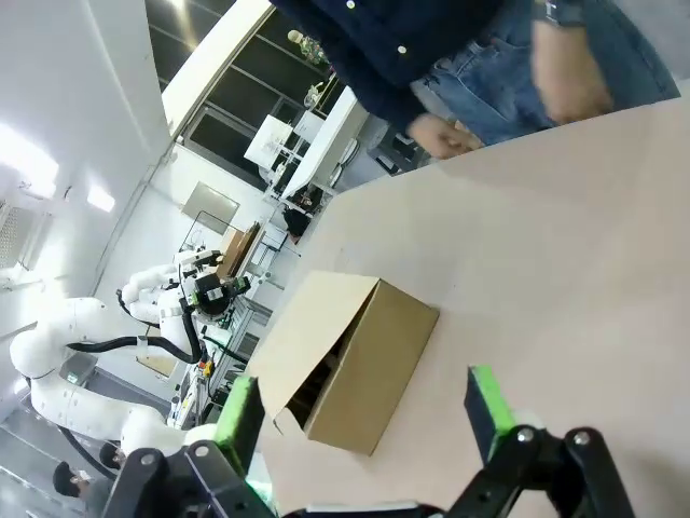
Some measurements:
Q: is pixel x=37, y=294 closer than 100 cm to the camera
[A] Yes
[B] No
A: [B] No
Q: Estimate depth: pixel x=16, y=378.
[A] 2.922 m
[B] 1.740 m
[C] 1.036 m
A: [A] 2.922 m
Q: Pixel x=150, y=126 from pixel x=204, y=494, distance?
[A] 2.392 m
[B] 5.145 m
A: [B] 5.145 m
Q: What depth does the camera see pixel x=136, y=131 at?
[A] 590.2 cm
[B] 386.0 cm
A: [B] 386.0 cm
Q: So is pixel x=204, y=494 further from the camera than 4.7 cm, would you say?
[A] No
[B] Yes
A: [B] Yes
